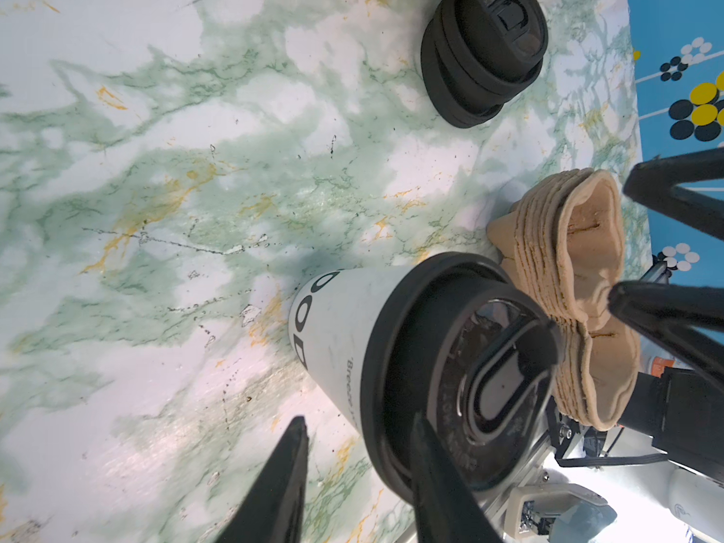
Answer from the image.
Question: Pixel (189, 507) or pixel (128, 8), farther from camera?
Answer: pixel (189, 507)

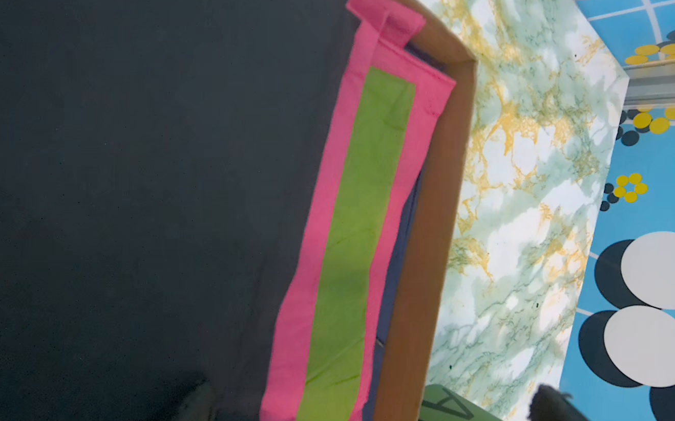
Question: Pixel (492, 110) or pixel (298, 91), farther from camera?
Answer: pixel (492, 110)

